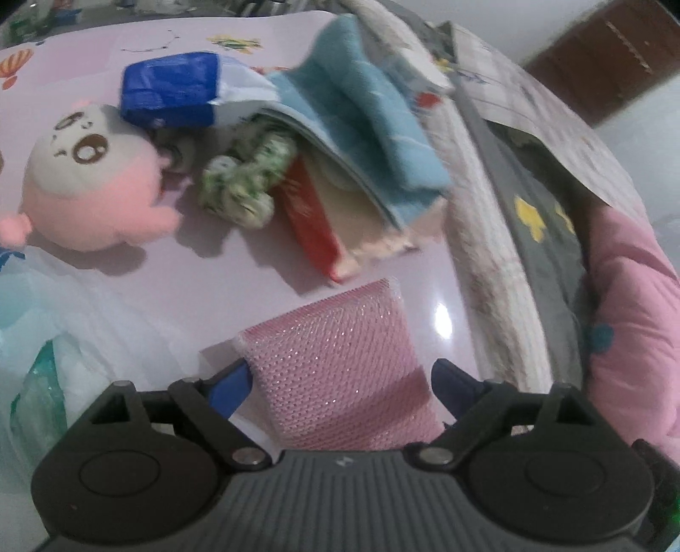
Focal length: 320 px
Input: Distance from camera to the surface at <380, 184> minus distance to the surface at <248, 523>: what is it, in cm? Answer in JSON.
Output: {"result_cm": 14.0}
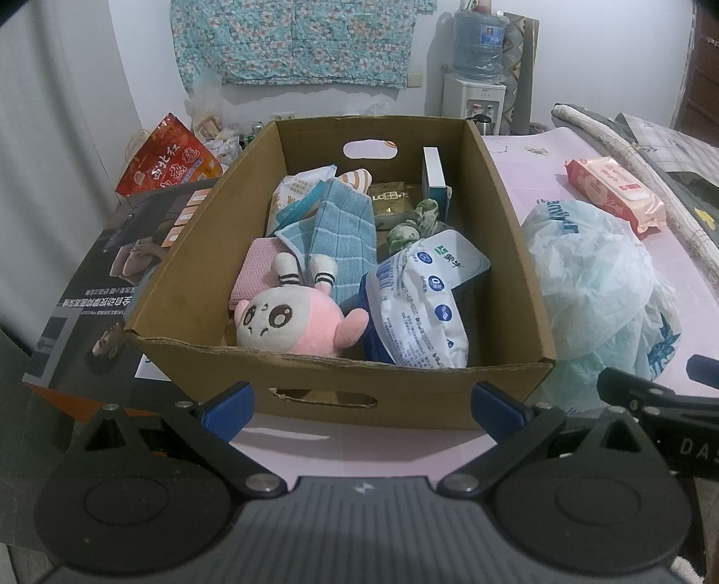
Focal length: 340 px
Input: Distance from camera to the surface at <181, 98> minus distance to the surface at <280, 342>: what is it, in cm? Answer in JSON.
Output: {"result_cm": 114.4}
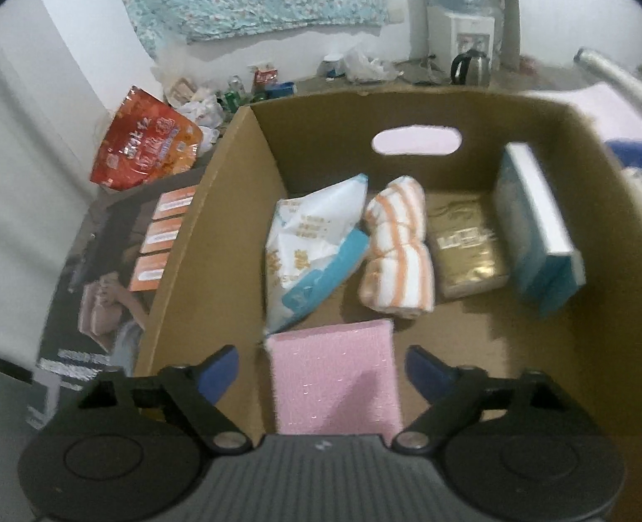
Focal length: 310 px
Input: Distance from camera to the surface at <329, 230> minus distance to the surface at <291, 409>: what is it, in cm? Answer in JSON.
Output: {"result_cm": 6.5}
